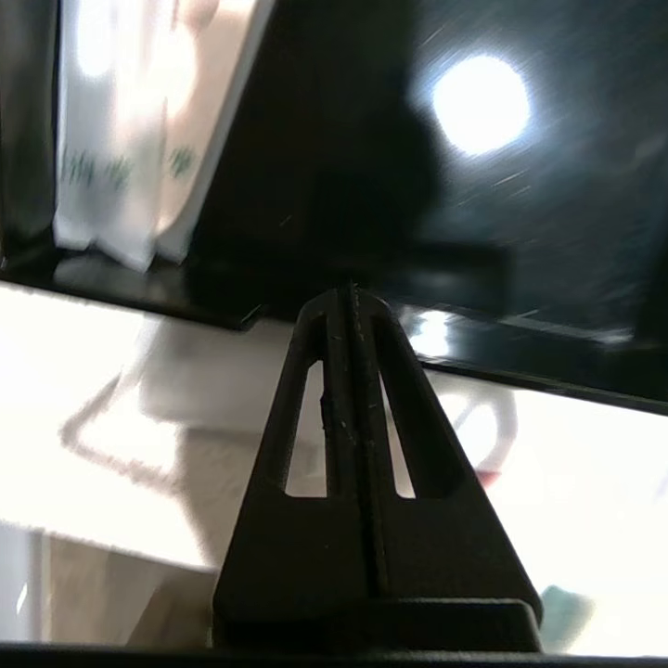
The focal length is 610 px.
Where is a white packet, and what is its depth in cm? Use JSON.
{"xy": [114, 31], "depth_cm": 19.2}
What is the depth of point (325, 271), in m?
0.21
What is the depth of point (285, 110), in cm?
19.3
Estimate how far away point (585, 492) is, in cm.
21.8
